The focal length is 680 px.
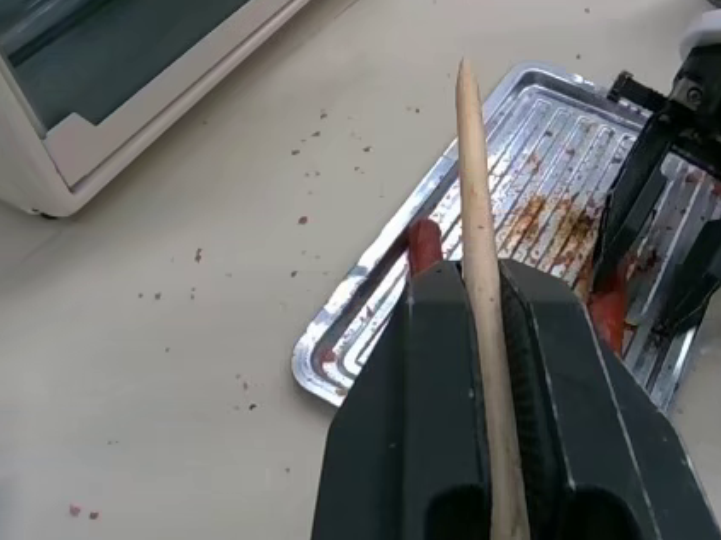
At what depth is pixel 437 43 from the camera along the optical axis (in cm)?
40.4

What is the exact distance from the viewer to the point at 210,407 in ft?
0.896

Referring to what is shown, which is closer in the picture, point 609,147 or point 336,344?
point 336,344

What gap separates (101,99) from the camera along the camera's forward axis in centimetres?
29.8

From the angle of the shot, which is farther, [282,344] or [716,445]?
[282,344]

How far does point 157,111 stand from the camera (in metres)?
0.322

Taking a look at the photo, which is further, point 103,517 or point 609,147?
point 609,147

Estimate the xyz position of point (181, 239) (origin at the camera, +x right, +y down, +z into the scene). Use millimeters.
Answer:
(-85, -15, 328)

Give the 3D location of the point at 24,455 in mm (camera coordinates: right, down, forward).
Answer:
(-127, 70, 270)

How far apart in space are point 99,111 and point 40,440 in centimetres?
13.7

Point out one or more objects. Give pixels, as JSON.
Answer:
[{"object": "wooden skewer", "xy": [481, 341]}]

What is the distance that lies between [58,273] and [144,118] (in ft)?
0.268

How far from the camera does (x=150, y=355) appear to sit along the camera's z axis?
291mm

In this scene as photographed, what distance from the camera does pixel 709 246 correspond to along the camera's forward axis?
255 mm

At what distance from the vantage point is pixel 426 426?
63 mm

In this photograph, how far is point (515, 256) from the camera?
296 mm

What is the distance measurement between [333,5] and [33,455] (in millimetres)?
314

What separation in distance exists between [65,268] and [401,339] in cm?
28.7
